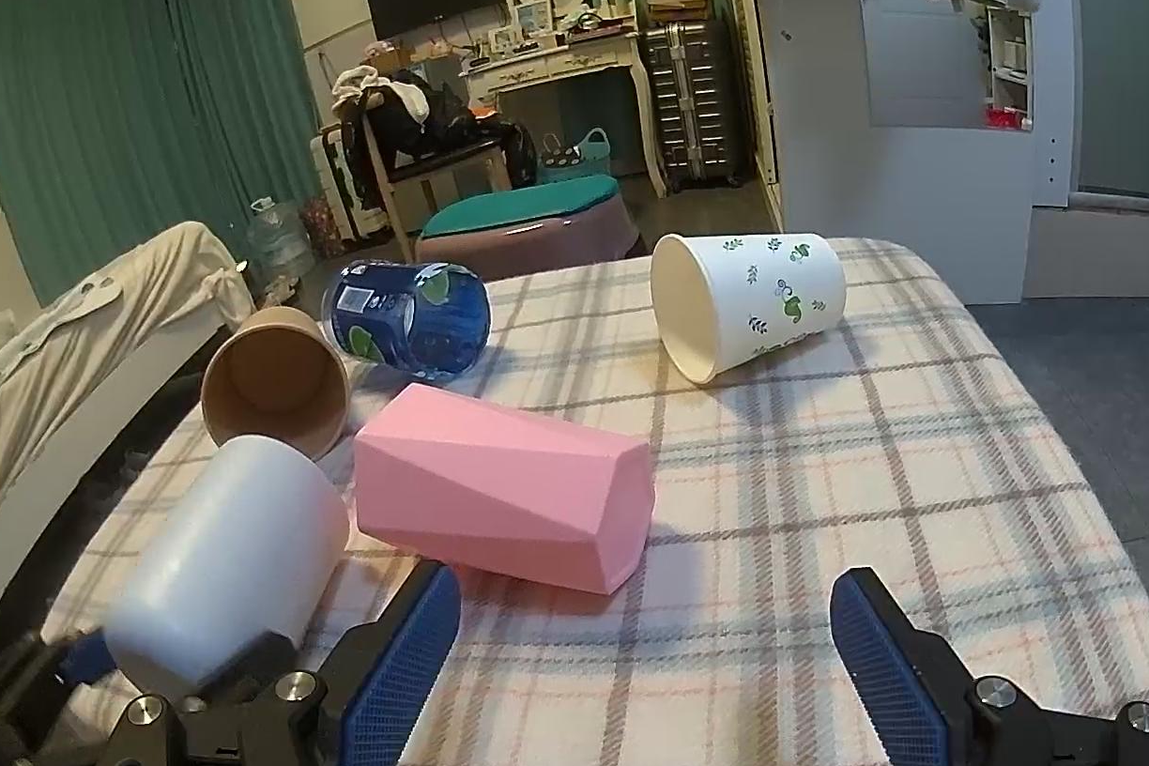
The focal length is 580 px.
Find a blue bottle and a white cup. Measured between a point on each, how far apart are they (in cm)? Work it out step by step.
Blue bottle: at (421, 321), depth ~ 30.2 cm
White cup: at (733, 299), depth ~ 24.4 cm
Offset across the image ~ 16.3 cm
Depth offset = 30.2 - 24.4 = 5.8 cm
Distance = sqrt(offset across the image**2 + depth offset**2) = sqrt(16.3**2 + 5.8**2) = 17.3 cm
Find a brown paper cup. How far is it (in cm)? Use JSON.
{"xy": [274, 380], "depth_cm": 32.6}
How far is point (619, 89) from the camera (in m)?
2.171
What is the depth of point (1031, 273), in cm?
118.8
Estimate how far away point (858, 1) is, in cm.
85.5
